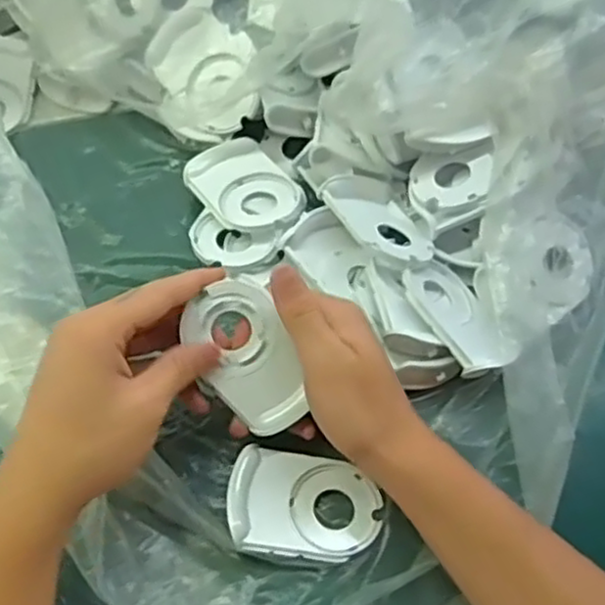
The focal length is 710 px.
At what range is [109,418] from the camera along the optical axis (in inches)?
12.56

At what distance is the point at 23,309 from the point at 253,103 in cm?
21.2

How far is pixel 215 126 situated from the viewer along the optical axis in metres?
0.51

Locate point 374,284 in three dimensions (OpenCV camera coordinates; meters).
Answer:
(0.044, -0.011, 0.430)

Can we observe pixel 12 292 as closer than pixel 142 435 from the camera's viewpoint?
No

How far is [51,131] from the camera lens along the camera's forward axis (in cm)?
52.3

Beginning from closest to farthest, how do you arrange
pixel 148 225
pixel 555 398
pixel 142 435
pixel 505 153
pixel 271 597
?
pixel 142 435 < pixel 271 597 < pixel 555 398 < pixel 505 153 < pixel 148 225

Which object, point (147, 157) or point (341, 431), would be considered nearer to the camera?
point (341, 431)

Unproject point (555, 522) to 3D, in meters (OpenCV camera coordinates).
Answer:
(0.140, 0.121, 0.376)

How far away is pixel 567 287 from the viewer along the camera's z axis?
45.0 cm

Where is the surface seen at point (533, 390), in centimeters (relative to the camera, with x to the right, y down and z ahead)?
(13.4, 5.1, 40.1)

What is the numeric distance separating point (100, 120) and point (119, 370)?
10.45 inches

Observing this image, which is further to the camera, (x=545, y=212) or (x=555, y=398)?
(x=545, y=212)

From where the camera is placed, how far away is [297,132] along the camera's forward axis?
20.17 inches

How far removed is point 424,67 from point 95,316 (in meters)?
0.28

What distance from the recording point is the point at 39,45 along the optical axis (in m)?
0.54

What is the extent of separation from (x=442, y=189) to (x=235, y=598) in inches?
10.97

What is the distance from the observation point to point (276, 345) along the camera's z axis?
0.38 metres

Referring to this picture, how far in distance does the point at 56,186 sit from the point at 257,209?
0.464 feet

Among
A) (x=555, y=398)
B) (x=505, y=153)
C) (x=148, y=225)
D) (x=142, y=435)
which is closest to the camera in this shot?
(x=142, y=435)

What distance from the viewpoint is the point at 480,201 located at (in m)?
0.45

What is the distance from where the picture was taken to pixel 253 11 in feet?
1.64

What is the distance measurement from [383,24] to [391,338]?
0.18m
